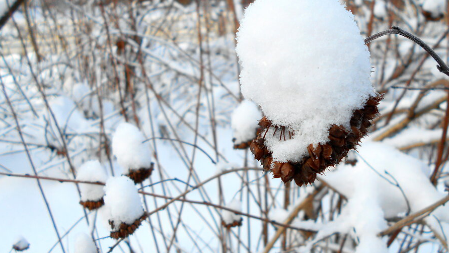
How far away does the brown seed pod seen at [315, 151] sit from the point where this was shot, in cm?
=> 12.5 cm
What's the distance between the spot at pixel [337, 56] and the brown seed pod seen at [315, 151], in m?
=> 0.033 m
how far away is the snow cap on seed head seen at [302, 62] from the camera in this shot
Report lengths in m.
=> 0.125 m
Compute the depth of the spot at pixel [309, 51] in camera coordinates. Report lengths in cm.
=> 12.5 cm
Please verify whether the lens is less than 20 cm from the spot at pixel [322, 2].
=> yes
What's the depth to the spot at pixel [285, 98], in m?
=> 0.130 m
